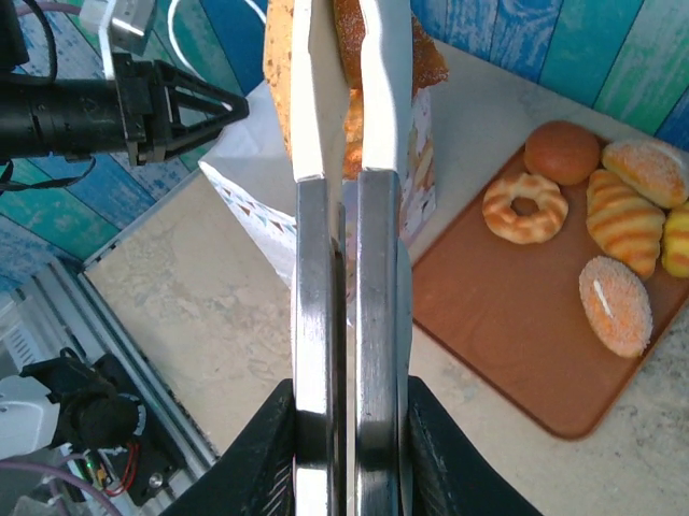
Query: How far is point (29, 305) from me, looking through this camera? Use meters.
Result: Around 0.656 m.
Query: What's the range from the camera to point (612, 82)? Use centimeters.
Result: Around 59.5 cm.
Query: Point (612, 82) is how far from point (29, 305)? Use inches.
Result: Around 36.9 in.
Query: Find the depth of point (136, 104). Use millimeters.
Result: Around 304 mm.
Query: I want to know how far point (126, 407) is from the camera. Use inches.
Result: Around 19.7 in.
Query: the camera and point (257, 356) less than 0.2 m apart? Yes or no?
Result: No.
